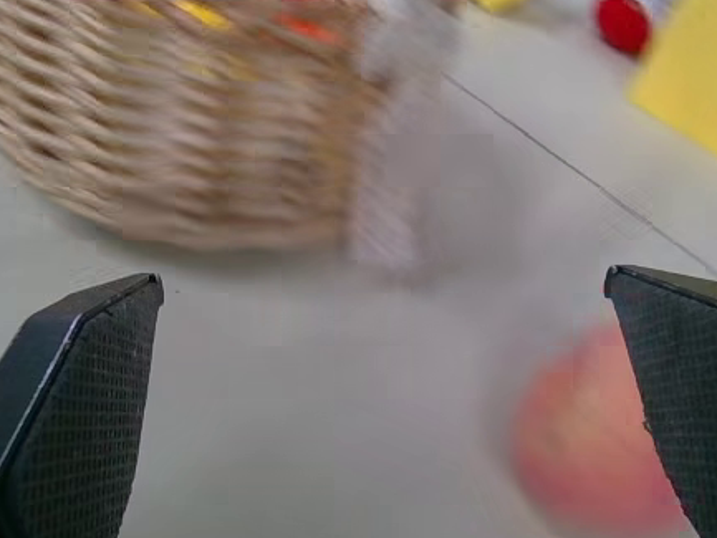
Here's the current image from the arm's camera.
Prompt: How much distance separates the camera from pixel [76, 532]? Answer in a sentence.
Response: Measured from the camera, pixel [76, 532] is 6.6 cm away.

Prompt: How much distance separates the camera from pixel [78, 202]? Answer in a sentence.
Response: Measured from the camera, pixel [78, 202] is 22.2 cm away.

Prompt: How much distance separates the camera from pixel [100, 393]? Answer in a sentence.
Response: Measured from the camera, pixel [100, 393] is 7.4 cm away.

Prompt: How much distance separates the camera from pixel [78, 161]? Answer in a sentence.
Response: Measured from the camera, pixel [78, 161] is 21.3 cm away.

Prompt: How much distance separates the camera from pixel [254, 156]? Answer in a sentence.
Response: Measured from the camera, pixel [254, 156] is 20.8 cm away.

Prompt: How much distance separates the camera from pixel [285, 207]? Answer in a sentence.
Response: Measured from the camera, pixel [285, 207] is 22.5 cm away.

